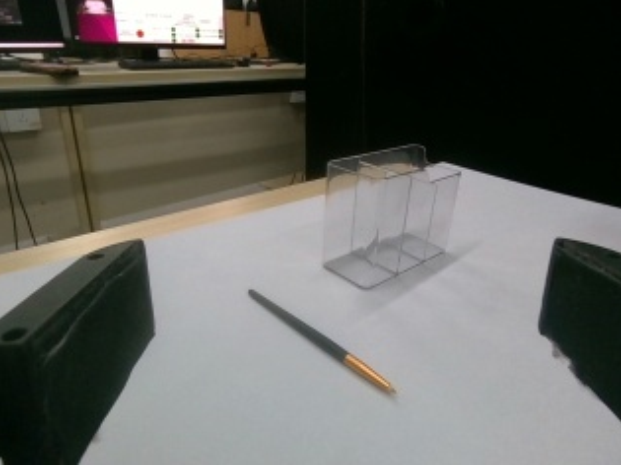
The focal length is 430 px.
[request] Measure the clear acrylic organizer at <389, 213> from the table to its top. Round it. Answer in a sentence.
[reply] It stands 10 centimeters high.
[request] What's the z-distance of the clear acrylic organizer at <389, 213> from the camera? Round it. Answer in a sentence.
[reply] It's 35 centimeters away.
